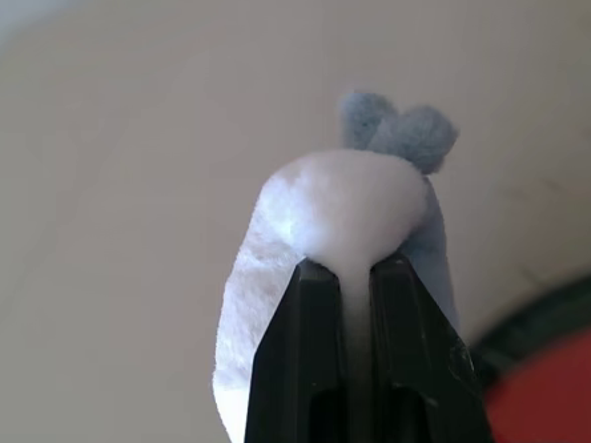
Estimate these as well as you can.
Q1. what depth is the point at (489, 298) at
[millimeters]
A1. 201 millimeters

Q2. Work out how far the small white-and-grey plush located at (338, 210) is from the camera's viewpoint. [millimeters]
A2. 119 millimeters

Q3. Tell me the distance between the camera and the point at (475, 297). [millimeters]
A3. 204 millimeters

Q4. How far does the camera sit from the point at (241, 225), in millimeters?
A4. 306 millimeters

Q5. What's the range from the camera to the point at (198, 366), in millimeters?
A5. 255 millimeters

